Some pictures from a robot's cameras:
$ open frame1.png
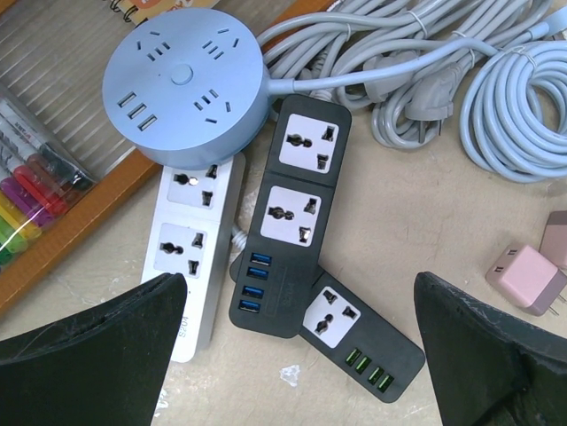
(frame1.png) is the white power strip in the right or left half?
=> left
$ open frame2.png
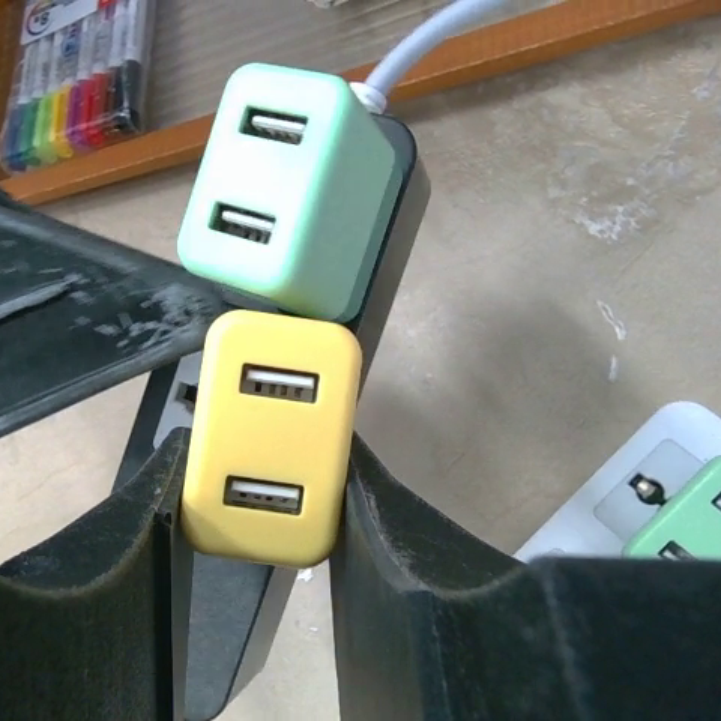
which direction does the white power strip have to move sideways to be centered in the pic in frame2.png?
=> left
